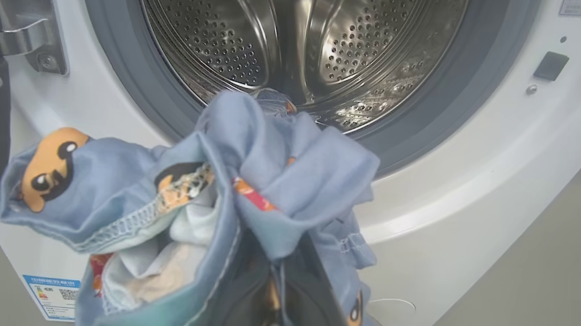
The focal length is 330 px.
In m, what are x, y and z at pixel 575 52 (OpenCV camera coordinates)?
(0.232, -0.090, 0.261)

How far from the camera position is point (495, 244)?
389 mm

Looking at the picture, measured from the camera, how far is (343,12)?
1.806ft

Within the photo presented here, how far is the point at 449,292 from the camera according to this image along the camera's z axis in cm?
45.4

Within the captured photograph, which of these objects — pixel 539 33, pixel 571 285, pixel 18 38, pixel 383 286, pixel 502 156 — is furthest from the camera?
pixel 571 285

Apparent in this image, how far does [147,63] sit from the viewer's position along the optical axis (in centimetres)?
24.5

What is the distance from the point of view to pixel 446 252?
392 millimetres

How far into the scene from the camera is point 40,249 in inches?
13.41

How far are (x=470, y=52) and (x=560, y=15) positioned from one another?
0.065 metres

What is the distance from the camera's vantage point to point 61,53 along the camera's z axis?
23.1 cm

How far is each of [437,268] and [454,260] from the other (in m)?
0.023

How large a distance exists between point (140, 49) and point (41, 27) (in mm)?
63

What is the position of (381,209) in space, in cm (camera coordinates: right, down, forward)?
(10.0, 5.1, 36.0)

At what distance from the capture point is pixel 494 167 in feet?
1.059

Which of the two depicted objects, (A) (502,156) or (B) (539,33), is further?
(A) (502,156)

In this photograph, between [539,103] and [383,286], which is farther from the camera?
[383,286]

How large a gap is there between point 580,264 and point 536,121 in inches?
26.64

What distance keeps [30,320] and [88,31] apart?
44.5 centimetres

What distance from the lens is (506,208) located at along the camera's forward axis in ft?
1.144

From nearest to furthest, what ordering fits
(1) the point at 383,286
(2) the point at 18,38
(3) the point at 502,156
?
(2) the point at 18,38
(3) the point at 502,156
(1) the point at 383,286

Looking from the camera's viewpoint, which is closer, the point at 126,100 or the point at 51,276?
the point at 126,100

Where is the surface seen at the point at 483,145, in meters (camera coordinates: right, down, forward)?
(0.186, -0.016, 0.315)
